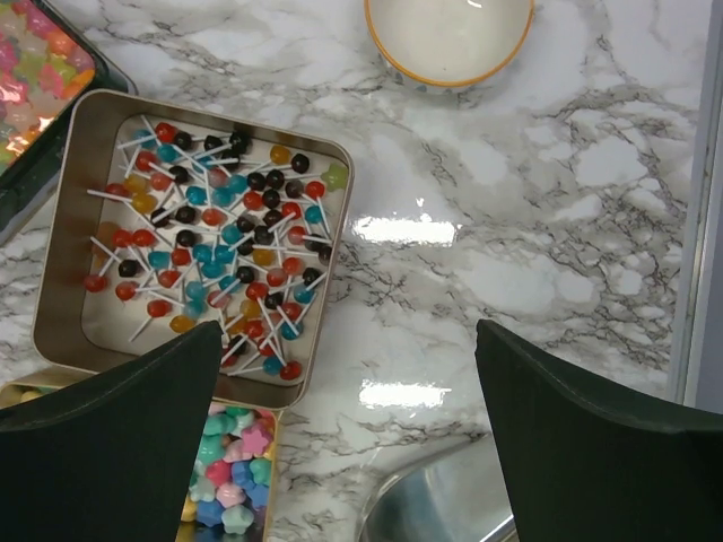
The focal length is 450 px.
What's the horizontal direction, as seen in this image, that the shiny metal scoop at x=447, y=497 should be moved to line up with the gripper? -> left
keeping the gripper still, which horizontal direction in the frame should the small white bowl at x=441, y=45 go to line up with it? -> left
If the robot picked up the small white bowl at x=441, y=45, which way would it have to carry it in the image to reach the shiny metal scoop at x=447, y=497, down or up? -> down
